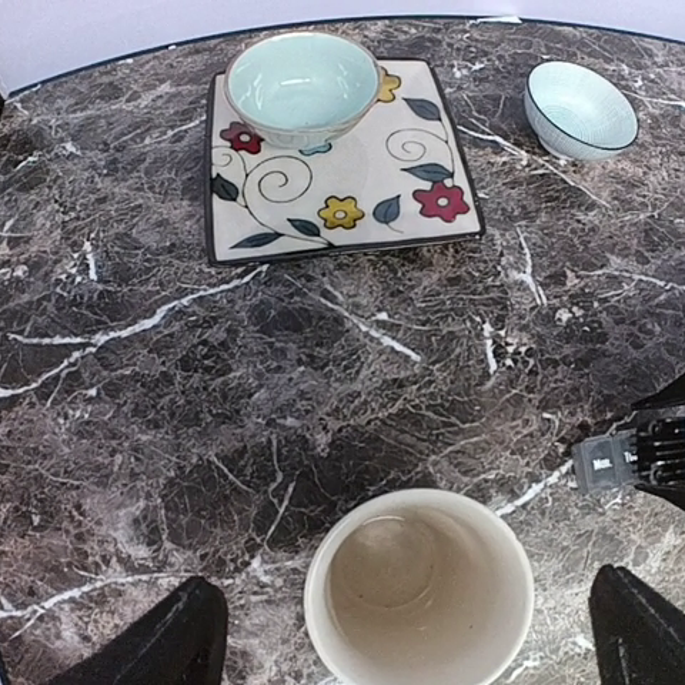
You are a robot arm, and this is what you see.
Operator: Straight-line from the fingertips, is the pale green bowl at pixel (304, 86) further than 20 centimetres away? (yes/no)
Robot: Yes
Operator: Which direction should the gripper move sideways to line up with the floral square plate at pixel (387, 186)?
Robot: left
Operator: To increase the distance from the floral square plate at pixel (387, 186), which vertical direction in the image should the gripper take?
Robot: down
